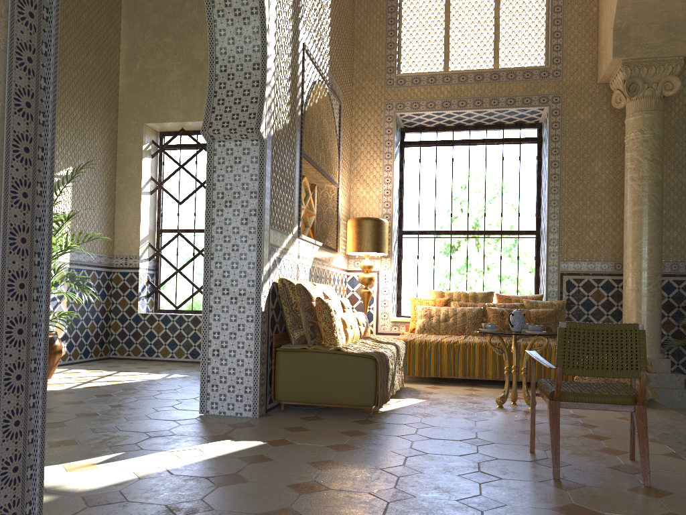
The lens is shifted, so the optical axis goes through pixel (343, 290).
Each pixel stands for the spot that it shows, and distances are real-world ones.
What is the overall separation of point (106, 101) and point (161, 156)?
153cm

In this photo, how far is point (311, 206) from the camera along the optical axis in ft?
32.2

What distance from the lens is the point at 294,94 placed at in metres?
7.80

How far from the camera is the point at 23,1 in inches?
120

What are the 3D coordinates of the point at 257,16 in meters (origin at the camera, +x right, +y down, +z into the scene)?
(-0.95, -3.04, 6.58)

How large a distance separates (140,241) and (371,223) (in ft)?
17.1

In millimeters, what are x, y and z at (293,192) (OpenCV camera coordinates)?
(-656, -1293, 7792)

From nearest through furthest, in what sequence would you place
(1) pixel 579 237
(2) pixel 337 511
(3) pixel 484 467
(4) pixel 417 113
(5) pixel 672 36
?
(2) pixel 337 511
(3) pixel 484 467
(5) pixel 672 36
(1) pixel 579 237
(4) pixel 417 113

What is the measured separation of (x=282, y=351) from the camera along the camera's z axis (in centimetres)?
694

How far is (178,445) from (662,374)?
761 centimetres

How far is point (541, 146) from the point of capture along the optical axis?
1175 centimetres

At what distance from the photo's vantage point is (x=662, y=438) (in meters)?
6.09

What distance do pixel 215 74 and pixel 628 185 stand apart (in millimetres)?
6933

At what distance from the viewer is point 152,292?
41.8ft

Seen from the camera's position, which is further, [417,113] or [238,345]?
[417,113]

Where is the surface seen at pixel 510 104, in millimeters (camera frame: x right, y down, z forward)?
(3103, -3443, 10967)

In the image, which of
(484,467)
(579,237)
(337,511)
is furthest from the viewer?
(579,237)

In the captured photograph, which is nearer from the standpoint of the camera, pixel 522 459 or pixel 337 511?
pixel 337 511

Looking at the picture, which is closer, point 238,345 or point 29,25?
point 29,25

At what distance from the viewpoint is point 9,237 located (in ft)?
9.82

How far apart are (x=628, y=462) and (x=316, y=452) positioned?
8.79 feet

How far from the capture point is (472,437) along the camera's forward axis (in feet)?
19.3

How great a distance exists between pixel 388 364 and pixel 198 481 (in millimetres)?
3391
